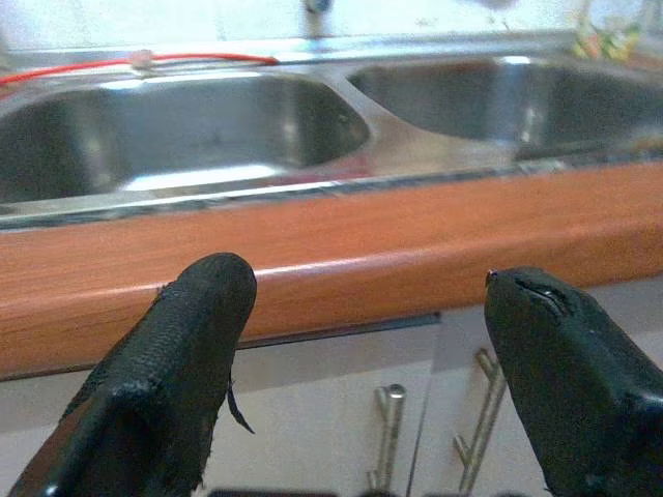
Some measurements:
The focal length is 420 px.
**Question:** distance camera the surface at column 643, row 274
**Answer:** 21.2 cm

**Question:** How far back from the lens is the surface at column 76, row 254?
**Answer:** 18.2 cm

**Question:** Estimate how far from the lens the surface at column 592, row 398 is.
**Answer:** 6.3 cm

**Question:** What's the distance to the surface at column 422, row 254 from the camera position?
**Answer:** 17.7 cm

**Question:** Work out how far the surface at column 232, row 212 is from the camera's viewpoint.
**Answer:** 20.0 cm

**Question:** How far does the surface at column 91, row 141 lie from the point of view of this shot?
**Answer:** 53.5 cm

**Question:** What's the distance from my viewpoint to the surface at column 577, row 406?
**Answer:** 6.6 cm

